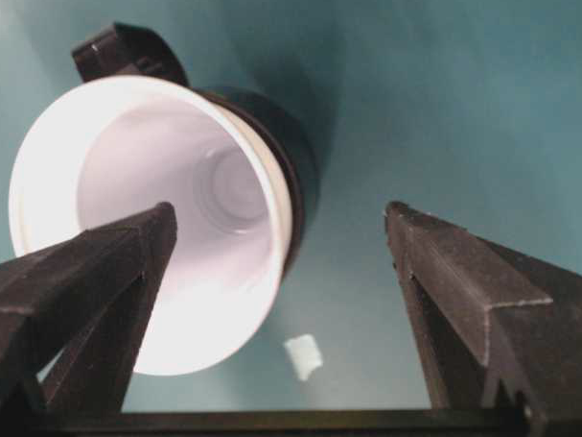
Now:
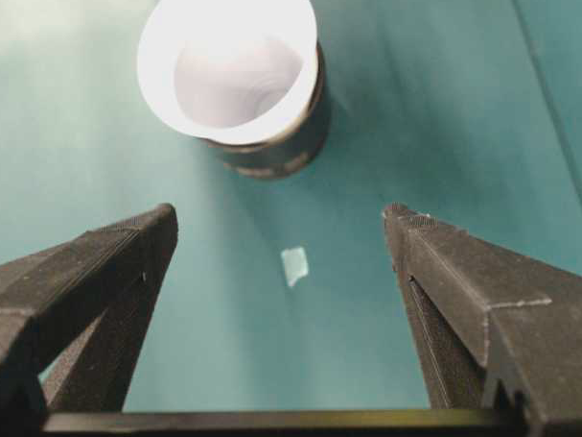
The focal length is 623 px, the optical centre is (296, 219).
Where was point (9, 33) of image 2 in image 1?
out of view
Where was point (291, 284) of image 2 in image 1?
[303, 378]
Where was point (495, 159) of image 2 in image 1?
[548, 199]
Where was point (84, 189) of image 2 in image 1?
hidden
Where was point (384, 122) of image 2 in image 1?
[390, 163]
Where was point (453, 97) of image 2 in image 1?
[486, 116]
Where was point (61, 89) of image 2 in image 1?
out of view
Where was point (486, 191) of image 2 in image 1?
[538, 242]
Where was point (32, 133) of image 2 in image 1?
out of view
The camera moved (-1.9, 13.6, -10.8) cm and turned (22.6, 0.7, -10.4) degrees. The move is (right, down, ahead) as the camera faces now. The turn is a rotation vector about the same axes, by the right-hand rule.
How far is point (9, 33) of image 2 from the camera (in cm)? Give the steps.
Match in image 1: out of view, so can't triangulate
Depth by eye ≈ 38.7 cm
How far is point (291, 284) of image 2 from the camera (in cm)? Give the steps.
Match in image 1: (303, 378)
Lens distortion: small
With the camera's turn undone = (303, 378) rotated by (-22.6, -0.7, 10.4) degrees = (235, 683)
Disparity in y = 683 − 284 = 399 px
Pixels from centre = 683 − 219 = 464 px
Depth = (focal length × move down − pixels from centre × move ahead) / disparity = (623 × 13.6 − 464 × (-10.8)) / 399 = (8472.8 − (-5011.2)) / 399 = 13484 / 399 = 33.8 cm
